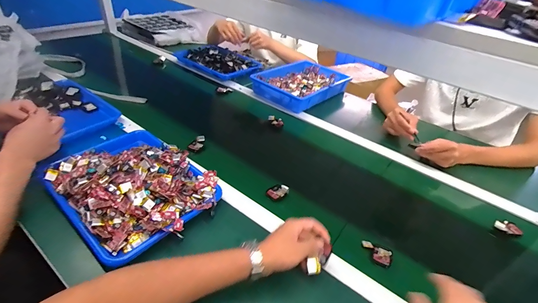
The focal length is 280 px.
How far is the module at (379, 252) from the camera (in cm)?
55.8
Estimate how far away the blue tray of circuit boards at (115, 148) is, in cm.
59.4
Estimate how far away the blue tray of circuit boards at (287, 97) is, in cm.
112.8
